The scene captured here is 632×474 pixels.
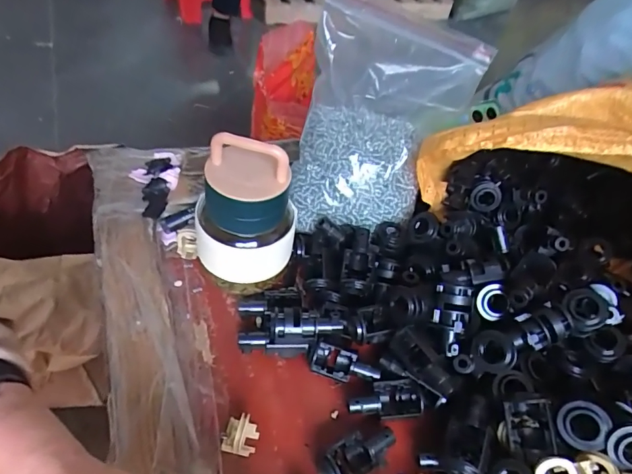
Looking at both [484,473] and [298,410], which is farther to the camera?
[298,410]

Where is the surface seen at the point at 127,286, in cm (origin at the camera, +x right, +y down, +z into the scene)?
(-14.8, 3.9, 33.2)

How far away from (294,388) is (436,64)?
0.301 m

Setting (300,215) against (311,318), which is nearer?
(311,318)

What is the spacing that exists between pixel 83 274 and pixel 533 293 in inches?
23.68

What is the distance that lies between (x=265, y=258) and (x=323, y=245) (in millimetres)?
60

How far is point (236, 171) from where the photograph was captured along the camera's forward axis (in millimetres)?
301

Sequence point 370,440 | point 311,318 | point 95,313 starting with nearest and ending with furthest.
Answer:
point 370,440, point 311,318, point 95,313

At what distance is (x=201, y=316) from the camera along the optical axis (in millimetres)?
342

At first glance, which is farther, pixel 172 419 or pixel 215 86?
pixel 215 86

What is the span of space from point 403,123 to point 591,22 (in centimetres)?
69.0

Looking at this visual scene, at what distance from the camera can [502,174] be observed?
0.396 m

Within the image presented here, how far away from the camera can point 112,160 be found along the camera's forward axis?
41.8cm

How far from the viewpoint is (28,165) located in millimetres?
679

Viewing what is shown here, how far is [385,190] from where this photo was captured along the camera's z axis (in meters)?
0.356

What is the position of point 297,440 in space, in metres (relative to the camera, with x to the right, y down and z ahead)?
(-0.013, 0.139, 0.291)

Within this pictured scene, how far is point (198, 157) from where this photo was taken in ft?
1.415

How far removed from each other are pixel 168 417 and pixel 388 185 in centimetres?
23.7

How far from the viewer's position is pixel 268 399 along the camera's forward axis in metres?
0.306

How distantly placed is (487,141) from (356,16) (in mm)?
145

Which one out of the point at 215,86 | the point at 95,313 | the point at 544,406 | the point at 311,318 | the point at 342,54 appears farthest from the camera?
the point at 215,86

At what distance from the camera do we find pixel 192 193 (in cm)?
39.4

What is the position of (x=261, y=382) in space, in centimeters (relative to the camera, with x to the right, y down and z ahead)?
(-4.0, 10.7, 31.2)
